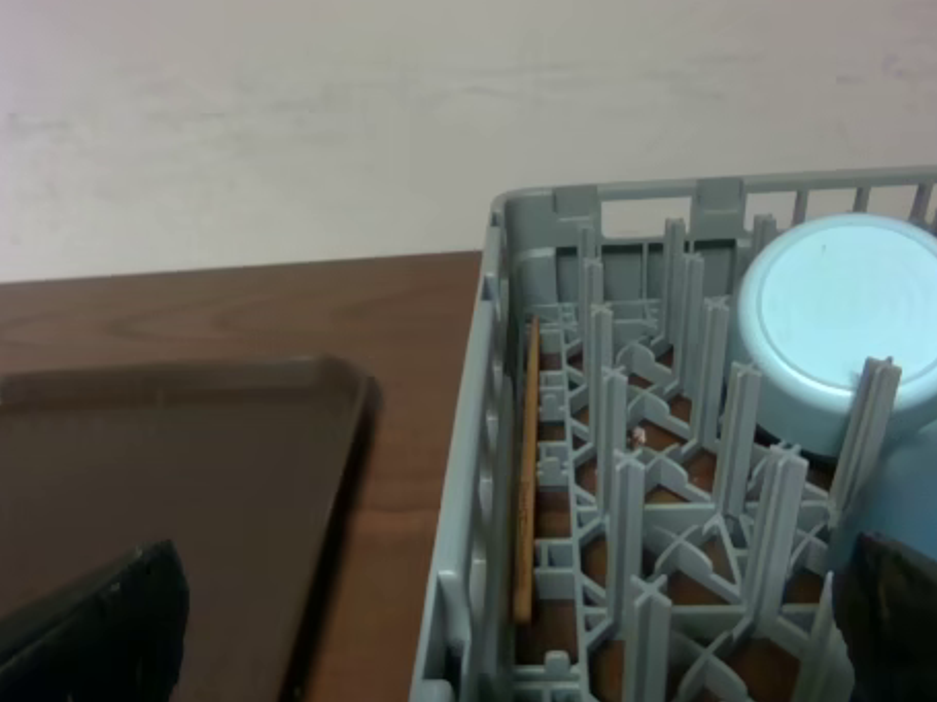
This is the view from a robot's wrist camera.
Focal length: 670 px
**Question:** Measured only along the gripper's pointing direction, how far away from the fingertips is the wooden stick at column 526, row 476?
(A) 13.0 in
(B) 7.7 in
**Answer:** B

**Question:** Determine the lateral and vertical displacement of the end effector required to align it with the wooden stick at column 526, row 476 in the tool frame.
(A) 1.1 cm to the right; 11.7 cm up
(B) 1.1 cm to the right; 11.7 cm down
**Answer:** B

